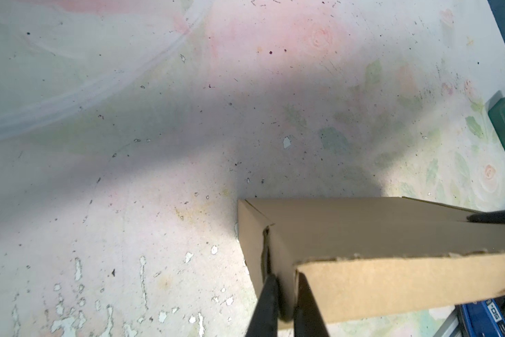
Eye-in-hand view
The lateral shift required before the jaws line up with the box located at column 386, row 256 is 42 mm to the right.
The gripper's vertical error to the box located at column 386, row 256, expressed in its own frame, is 9 mm up.
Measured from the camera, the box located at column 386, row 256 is 94 mm away.
